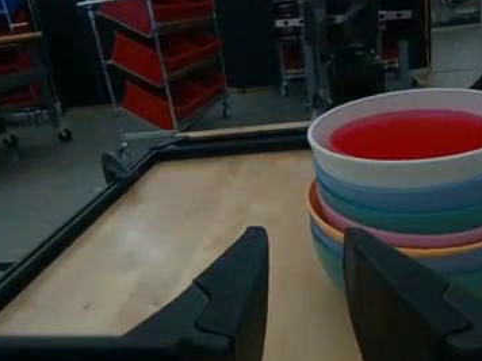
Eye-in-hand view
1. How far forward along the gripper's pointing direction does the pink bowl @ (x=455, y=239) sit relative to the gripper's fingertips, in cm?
14.7
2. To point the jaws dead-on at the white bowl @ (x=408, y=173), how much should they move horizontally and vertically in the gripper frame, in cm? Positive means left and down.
[-7.0, 3.4]
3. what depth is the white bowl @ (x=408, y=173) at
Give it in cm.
25.8
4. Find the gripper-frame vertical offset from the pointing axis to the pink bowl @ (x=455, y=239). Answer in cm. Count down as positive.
7.9
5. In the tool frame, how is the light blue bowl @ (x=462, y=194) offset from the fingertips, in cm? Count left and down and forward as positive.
[-10.4, 4.7, 14.5]
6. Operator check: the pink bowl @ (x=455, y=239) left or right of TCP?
right
